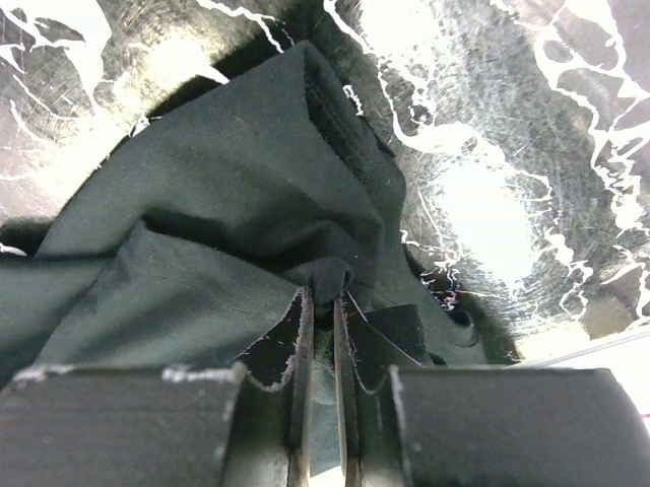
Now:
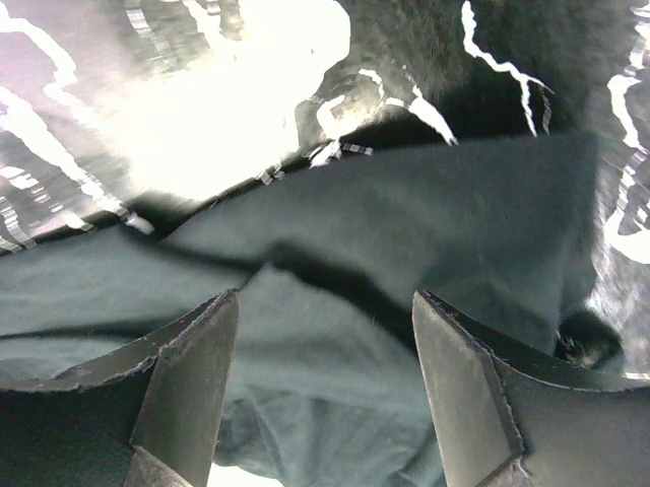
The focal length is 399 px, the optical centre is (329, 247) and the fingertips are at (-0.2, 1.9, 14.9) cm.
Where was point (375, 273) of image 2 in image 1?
[221, 221]
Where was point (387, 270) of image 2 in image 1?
[228, 215]
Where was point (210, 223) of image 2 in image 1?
[68, 223]
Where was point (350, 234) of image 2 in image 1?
[181, 188]
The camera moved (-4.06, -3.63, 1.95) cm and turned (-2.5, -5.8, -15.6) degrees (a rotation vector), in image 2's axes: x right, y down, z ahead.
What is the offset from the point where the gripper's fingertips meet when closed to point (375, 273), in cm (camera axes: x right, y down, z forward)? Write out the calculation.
Same point in image 1: (221, 221)
Lens distortion: small
Without the rotation = (221, 221) rotated by (2.5, 5.8, 15.6) degrees = (275, 182)
Parallax in x = 275 - 375 = -100 px
Pixels from centre = 275 - 329 = -54 px
Depth = (focal length · move right - pixels from centre · move ahead) / parallax = (399 · (-4.06) - (-54) · 1.95) / (-100) = (-1619.94 - (-105.3)) / (-100) = -1514.64 / (-100) = 15.1 cm
Right of the camera = (x - centre x) · depth / focal length = (375 - 329) · 15.1 / 399 = 1.7 cm
Down from the camera = (y - centre y) · depth / focal length = (273 - 247) · 15.1 / 399 = 1.0 cm
Offset = (right, down, depth) - fingertips = (1.7, 1.0, 15.1) - (-0.2, 1.9, 14.9) = (1.9, -0.9, 0.2) cm
Would the fingertips close on that exact spot? maybe
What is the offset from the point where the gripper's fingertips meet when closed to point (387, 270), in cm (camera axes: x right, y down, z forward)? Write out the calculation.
Same point in image 1: (228, 215)
Lens distortion: small
Without the rotation = (228, 215) rotated by (2.5, 5.8, 15.6) degrees = (284, 178)
Parallax in x = 284 - 387 = -103 px
Pixels from centre = 284 - 329 = -45 px
Depth = (focal length · move right - pixels from centre · move ahead) / parallax = (399 · (-4.06) - (-45) · 1.95) / (-103) = (-1619.94 - (-87.75)) / (-103) = -1532.19 / (-103) = 14.9 cm
Right of the camera = (x - centre x) · depth / focal length = (387 - 329) · 14.9 / 399 = 2.2 cm
Down from the camera = (y - centre y) · depth / focal length = (270 - 247) · 14.9 / 399 = 0.9 cm
Offset = (right, down, depth) - fingertips = (2.2, 0.9, 14.9) - (-0.2, 1.9, 14.9) = (2.4, -1.0, 0.0) cm
Would the fingertips close on that exact spot? maybe
